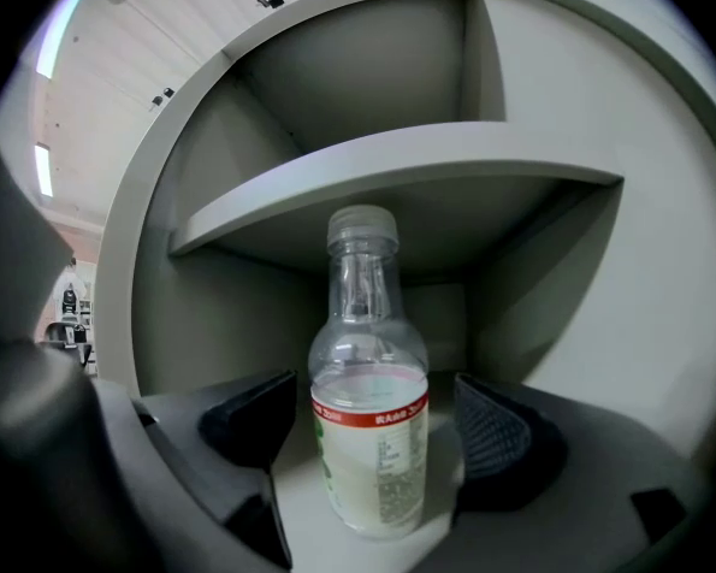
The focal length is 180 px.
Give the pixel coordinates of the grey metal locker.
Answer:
(558, 291)

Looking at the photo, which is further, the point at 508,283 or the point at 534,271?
the point at 508,283

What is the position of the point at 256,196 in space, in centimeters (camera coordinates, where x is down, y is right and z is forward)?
(-4.2, -4.8, 7.5)

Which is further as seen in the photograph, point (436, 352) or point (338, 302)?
point (436, 352)

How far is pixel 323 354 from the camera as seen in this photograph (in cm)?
7.6

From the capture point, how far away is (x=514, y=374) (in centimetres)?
14.6

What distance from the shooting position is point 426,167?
53mm

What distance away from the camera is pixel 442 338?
360 millimetres

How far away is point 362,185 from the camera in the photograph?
6.4 cm

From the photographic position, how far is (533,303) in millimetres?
119

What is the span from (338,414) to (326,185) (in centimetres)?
10.0

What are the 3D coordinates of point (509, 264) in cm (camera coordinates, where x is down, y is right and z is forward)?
(-2.4, 16.2, 15.8)

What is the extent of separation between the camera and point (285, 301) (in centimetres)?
24.1

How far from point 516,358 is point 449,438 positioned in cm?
11.5

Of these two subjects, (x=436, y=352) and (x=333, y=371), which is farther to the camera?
(x=436, y=352)

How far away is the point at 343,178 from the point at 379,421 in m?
0.107

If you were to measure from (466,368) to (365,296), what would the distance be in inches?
15.09

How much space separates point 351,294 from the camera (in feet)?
0.262

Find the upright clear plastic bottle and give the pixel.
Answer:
[368,393]
